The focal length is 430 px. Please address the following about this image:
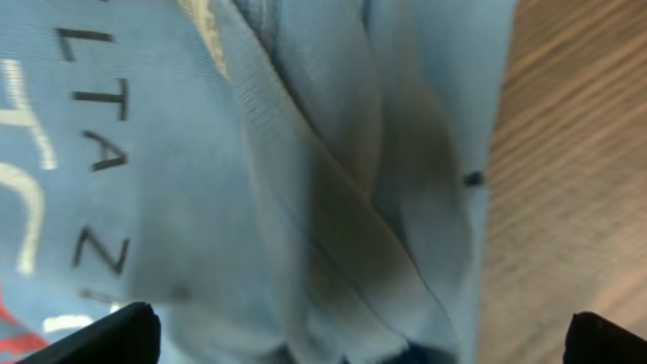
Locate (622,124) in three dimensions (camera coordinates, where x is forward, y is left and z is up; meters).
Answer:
(0.140, -0.105, 0.020)

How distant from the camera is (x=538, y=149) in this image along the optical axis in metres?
0.15

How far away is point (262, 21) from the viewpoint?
0.13m

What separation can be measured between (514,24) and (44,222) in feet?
0.53

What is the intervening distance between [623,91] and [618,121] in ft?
0.04

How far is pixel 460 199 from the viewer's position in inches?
5.90

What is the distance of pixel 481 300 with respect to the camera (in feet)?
0.54

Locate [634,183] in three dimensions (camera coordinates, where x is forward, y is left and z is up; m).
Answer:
(0.145, -0.113, -0.001)

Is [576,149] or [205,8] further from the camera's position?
[576,149]

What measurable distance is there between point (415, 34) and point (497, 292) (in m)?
0.10

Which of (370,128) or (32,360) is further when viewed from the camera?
(370,128)

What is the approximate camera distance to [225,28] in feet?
0.41

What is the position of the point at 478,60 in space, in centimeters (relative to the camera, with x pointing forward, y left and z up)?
(14.1, -5.3, 4.2)

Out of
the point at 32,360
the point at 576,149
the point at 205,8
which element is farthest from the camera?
the point at 576,149

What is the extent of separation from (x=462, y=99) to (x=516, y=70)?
0.069 feet

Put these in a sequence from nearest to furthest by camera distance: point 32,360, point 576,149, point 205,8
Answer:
point 32,360 → point 205,8 → point 576,149

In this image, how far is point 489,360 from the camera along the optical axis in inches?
6.86

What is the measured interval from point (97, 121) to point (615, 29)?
0.542 ft

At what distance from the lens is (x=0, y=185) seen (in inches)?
5.31

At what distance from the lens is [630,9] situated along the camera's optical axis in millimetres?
129

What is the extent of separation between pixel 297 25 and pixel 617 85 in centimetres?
10.9

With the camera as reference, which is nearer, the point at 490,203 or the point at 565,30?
the point at 565,30

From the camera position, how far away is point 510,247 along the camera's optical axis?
6.30 inches
